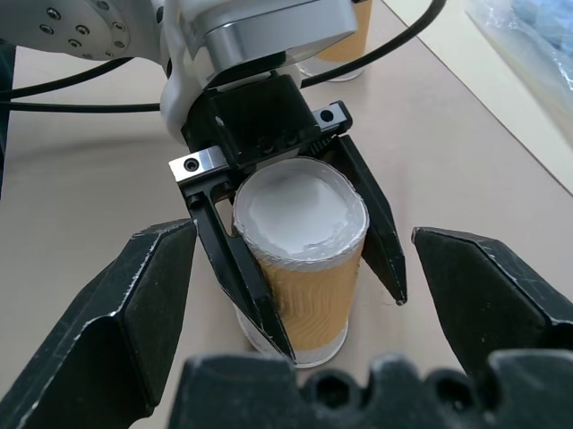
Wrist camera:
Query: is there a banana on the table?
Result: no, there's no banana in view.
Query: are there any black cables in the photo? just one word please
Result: yes
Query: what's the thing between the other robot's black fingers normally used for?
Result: holding drinks
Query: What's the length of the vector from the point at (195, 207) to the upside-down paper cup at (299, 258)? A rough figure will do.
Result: approximately 5 cm
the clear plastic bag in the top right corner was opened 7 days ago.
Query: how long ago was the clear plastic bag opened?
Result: it was opened 7 days ago.
